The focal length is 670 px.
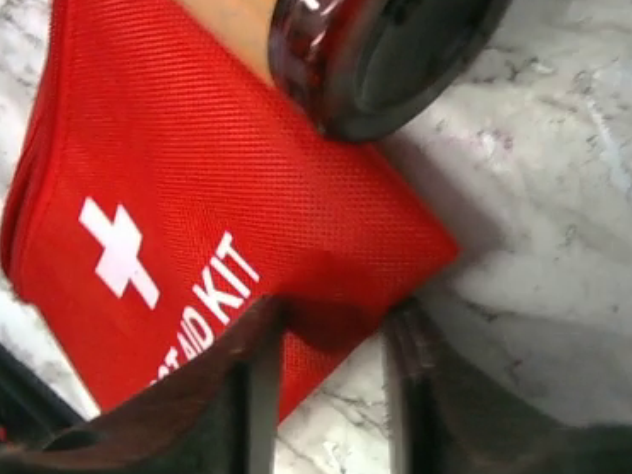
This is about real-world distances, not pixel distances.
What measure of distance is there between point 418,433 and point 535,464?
4.2cm

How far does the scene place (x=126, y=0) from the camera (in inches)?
5.99

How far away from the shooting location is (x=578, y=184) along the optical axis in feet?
0.37

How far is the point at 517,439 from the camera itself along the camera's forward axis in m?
0.07

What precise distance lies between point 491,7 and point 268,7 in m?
0.04

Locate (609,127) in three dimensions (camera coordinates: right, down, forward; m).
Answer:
(0.048, -0.018, 0.105)

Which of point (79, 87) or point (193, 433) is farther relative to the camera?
point (79, 87)

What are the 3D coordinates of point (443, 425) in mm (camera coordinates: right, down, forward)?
(15, 22, 78)

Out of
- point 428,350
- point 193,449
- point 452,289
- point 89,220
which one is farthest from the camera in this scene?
point 89,220

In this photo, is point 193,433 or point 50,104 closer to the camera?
point 193,433

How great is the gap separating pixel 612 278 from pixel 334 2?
2.72 inches

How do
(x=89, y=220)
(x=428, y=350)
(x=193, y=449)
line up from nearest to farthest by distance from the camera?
(x=193, y=449) < (x=428, y=350) < (x=89, y=220)

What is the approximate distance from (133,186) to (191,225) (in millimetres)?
24

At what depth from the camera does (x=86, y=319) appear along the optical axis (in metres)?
0.23

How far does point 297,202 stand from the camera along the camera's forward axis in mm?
141

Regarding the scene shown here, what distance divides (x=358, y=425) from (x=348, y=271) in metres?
0.06

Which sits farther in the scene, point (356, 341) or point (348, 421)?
point (348, 421)

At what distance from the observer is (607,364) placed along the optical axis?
12.0 centimetres

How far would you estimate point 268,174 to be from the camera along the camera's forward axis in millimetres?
143

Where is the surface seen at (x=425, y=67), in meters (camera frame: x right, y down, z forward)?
(0.017, -0.026, 0.103)

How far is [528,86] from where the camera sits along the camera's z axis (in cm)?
11.2

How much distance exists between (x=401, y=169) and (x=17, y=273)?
0.574 ft

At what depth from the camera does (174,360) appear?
200 millimetres
